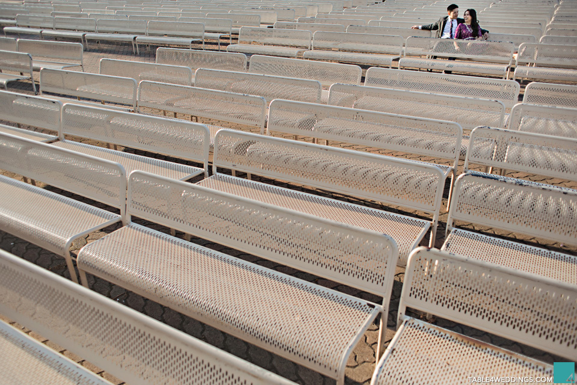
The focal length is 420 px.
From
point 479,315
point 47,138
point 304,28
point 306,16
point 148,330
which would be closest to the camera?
point 148,330

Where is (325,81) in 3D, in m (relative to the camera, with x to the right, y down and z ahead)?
(0.58, -1.74, 6.54)

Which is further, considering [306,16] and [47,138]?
[306,16]

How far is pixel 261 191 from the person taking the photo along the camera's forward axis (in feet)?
11.3

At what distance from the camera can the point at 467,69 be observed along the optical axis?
750cm

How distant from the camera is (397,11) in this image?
44.3ft

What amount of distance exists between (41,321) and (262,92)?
4468 millimetres

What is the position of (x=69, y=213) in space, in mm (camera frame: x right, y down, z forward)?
(-1615, 157, 3078)

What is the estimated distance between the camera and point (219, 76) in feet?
19.5

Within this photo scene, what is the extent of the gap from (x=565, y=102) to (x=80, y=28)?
13.0m

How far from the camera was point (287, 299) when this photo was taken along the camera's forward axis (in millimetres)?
2244

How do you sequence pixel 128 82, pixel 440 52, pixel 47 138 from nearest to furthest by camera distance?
pixel 47 138
pixel 128 82
pixel 440 52

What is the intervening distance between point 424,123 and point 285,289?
7.84 feet

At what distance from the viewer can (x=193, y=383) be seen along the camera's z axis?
5.19ft

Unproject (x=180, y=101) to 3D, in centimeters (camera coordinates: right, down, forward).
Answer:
(-139, -116, 534)

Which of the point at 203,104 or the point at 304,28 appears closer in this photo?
the point at 203,104

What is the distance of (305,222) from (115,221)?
4.84ft

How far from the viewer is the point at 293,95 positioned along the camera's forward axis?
564cm

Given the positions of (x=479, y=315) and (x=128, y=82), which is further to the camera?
(x=128, y=82)

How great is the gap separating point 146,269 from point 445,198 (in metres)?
3.00

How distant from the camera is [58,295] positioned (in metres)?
1.86

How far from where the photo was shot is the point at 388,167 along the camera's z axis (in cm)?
315

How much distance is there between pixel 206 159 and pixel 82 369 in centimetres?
225
